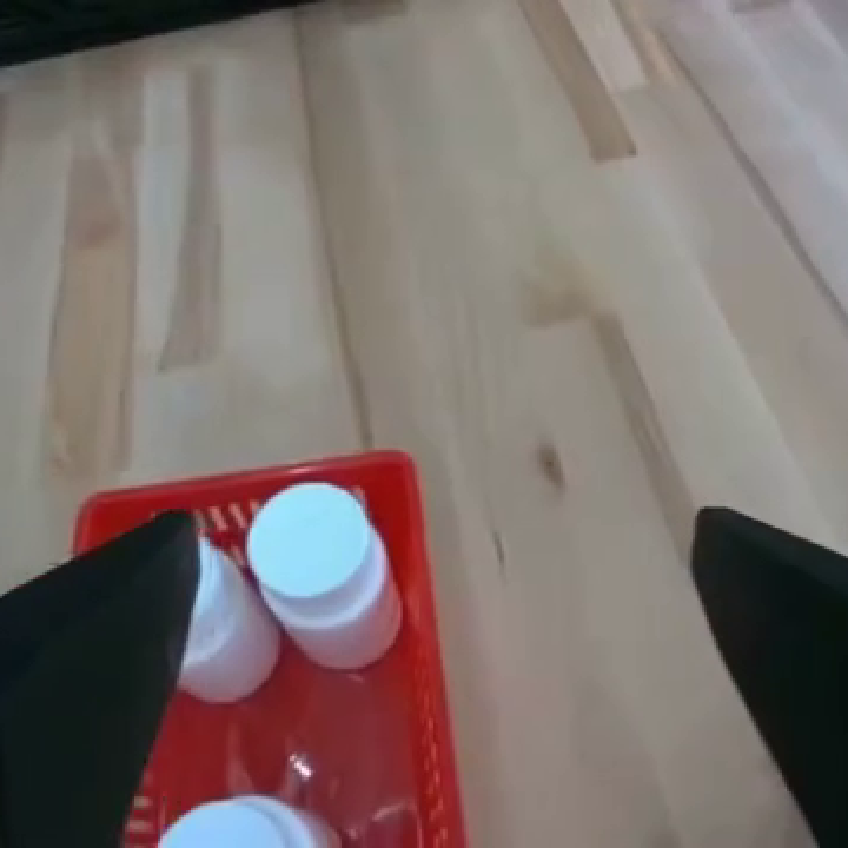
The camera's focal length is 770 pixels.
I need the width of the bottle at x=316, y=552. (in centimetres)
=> Somewhere near 3.7cm.
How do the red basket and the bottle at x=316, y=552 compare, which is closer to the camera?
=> The bottle is closer.
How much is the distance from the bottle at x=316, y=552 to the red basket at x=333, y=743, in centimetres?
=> It comes to 8.2cm.
